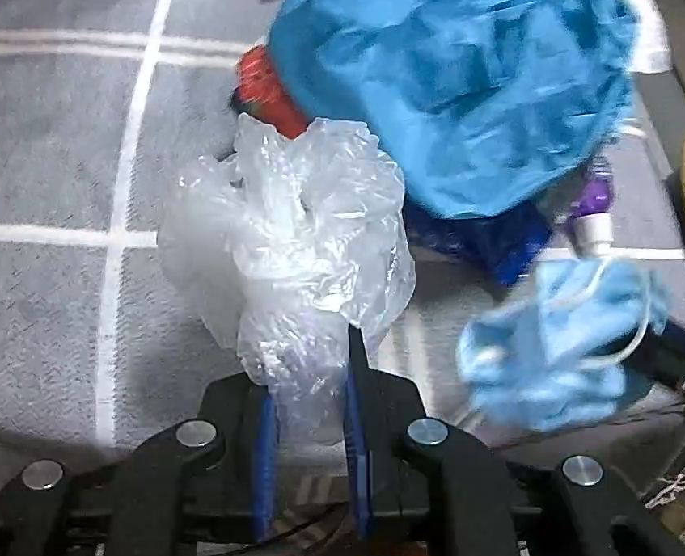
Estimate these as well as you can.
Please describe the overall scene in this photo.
A black gripper with blue inner pads is holding a crumpled transparent item above a grey cloth with white lines. Several other items lie nearby, including a bright blue crumpled item, a light blue item with white loops, and small red and purple objects. The items are loosely scattered towards the upper and right parts of the view.

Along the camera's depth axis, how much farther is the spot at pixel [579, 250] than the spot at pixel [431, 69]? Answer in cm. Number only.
10.4

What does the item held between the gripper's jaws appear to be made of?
It appears to be made of thin, clear plastic.

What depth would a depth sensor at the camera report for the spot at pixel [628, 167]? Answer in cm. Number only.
32.4

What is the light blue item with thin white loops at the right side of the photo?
A crumpled disposable face mask

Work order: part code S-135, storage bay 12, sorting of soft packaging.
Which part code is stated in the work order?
S-135

